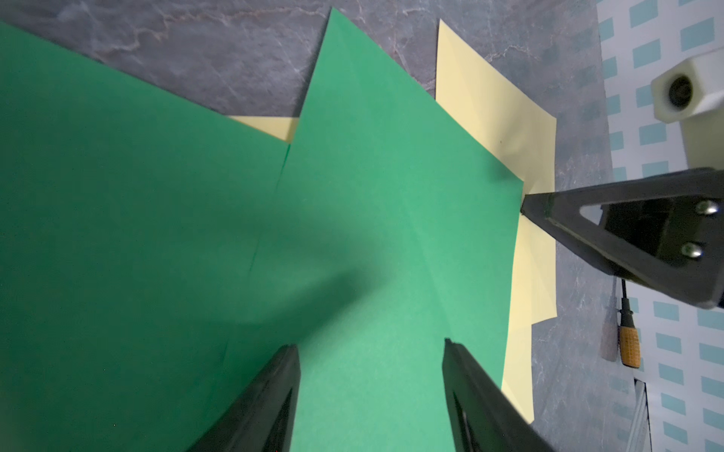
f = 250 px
the point at [251, 304] camera distance: 8.9 cm.
the point at [267, 428] z distance from camera: 7.1 cm.
distance from the point at [251, 304] to the point at [441, 110]: 14.1 cm.
the point at [412, 79] z distance from camera: 14.0 cm.
